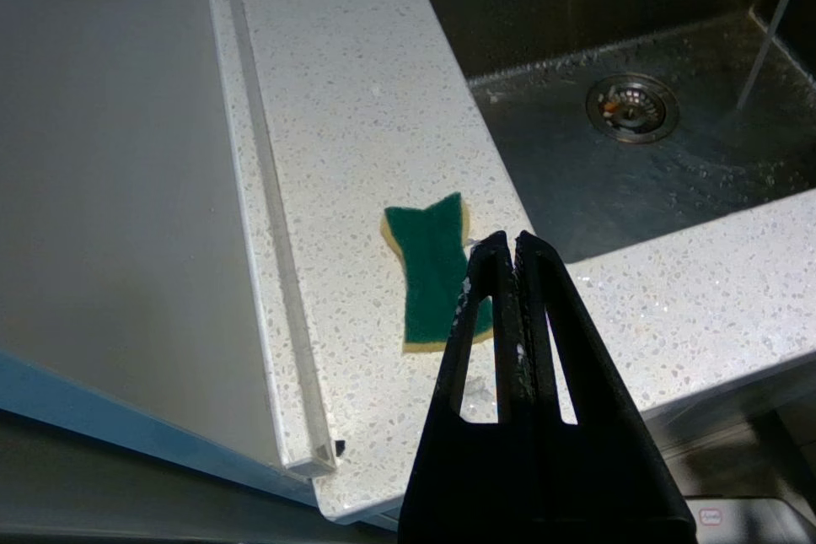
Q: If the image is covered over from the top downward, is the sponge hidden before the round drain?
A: No
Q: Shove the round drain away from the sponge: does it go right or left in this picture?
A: Right
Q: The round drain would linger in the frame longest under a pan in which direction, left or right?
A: Right
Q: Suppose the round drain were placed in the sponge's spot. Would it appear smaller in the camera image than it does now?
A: No
